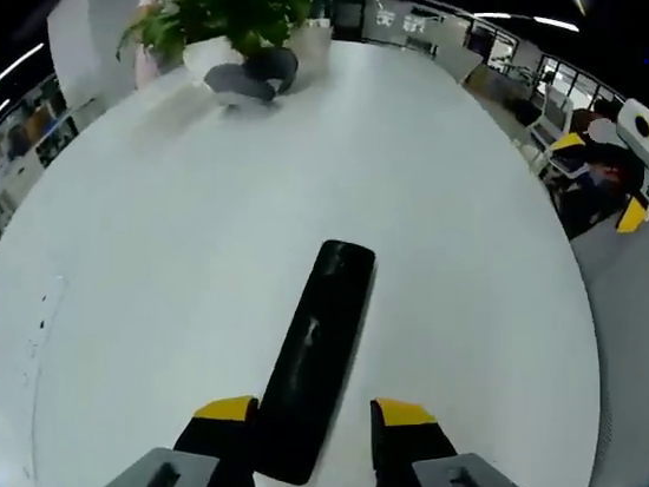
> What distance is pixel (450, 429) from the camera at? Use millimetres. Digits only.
105
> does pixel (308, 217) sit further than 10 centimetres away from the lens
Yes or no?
yes
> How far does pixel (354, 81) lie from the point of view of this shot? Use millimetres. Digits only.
433
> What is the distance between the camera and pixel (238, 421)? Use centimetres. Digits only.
7.2
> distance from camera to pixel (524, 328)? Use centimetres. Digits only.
14.5
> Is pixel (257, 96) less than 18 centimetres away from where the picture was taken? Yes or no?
no
